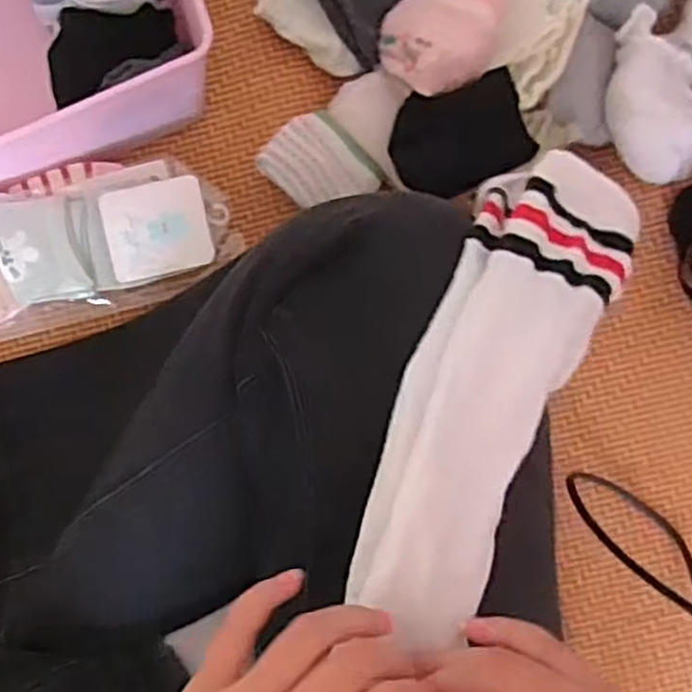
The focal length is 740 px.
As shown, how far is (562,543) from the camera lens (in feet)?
1.805

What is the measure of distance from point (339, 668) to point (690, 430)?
0.399m

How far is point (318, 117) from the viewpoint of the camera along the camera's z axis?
1.679ft

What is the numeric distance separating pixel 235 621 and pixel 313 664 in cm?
3.6

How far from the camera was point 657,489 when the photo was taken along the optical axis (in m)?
0.561

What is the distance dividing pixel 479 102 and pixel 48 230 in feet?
0.930

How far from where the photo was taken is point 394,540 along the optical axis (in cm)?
30.8

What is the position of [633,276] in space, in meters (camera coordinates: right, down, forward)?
(0.193, -0.044, 0.581)

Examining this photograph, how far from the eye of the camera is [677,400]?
1.869 ft

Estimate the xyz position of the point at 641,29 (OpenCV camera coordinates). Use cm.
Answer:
(17.1, -18.8, 52.3)

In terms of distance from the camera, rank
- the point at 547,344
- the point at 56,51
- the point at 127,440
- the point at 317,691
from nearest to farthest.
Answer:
the point at 317,691 → the point at 547,344 → the point at 127,440 → the point at 56,51

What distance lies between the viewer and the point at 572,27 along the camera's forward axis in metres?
0.511

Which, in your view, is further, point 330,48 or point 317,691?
point 330,48

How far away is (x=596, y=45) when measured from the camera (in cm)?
54.6

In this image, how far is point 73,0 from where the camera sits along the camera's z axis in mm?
456

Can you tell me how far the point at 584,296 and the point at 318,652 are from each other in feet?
0.637

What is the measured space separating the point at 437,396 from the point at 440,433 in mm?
16

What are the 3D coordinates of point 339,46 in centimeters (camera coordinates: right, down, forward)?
(-1.0, -19.6, 53.0)

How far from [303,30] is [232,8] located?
0.060 metres

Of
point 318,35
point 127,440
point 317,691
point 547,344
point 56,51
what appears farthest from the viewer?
point 318,35

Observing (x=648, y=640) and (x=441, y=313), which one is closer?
(x=441, y=313)

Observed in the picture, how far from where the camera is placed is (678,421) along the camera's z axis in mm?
568

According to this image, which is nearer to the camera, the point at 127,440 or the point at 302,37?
the point at 127,440
